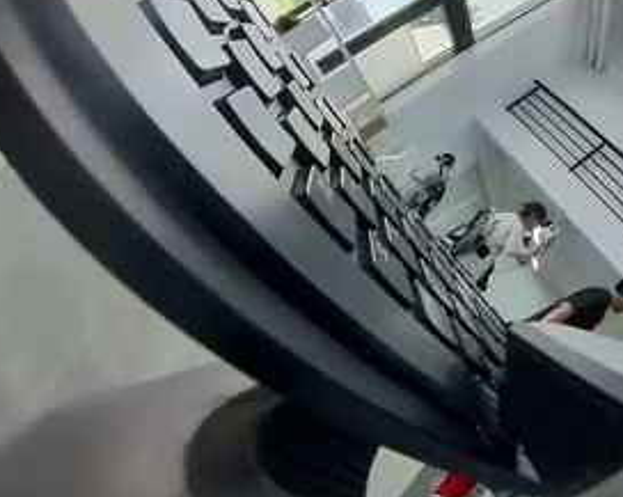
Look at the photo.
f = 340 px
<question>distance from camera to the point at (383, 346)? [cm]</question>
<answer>6 cm.</answer>
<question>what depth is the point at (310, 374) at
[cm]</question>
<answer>6 cm.</answer>
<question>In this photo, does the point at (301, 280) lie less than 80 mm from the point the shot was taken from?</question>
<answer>Yes.</answer>
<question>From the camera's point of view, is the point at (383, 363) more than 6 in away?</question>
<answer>No.</answer>
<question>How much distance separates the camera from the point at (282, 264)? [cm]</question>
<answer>6 cm.</answer>
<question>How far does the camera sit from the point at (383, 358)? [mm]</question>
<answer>66 mm.</answer>
